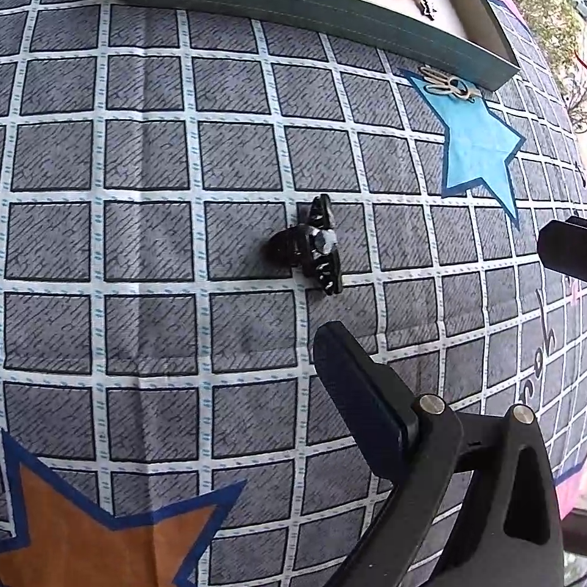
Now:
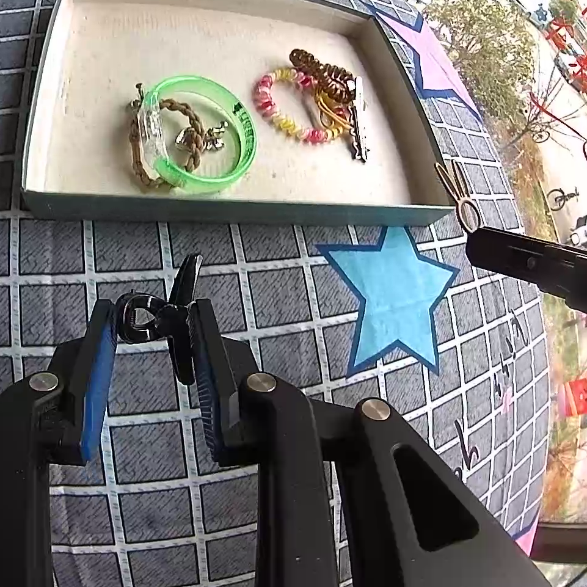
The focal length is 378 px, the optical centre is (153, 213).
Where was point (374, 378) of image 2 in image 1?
[466, 207]
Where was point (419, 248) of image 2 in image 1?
[488, 105]
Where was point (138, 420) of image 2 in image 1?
[237, 197]
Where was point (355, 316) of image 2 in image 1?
[442, 139]
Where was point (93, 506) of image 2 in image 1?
[176, 312]
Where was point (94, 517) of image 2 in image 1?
[175, 329]
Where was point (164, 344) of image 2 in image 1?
[264, 118]
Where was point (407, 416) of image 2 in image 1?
[497, 263]
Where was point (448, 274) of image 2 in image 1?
[516, 138]
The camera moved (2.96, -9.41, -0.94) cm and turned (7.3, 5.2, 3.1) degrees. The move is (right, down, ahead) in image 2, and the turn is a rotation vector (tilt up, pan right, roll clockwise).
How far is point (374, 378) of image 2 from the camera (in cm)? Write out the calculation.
Same point in image 1: (466, 207)
Lens distortion: too large to triangulate
Estimated depth: about 19.0 cm
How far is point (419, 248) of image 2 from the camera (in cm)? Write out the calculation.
Same point in image 1: (488, 105)
Lens distortion: too large to triangulate
Estimated depth: about 22.9 cm
